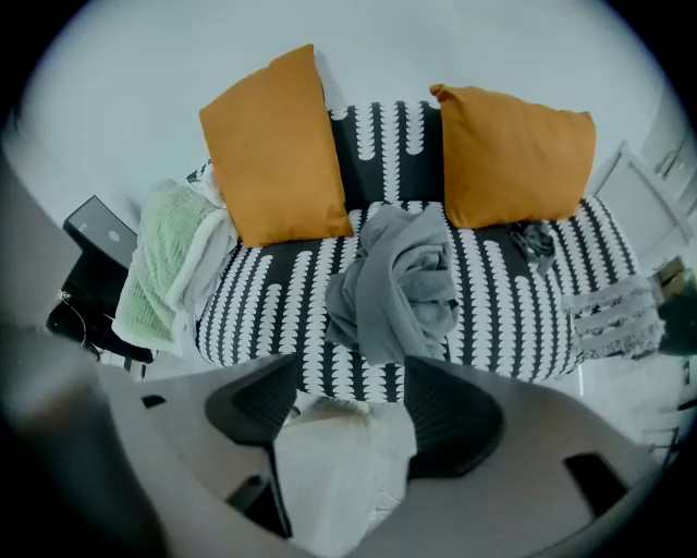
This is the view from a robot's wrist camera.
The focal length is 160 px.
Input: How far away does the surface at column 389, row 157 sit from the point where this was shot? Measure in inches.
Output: 14.9
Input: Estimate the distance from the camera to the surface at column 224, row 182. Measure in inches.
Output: 13.3
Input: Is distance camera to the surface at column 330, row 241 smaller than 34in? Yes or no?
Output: Yes.
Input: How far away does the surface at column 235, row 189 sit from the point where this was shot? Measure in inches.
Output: 13.6
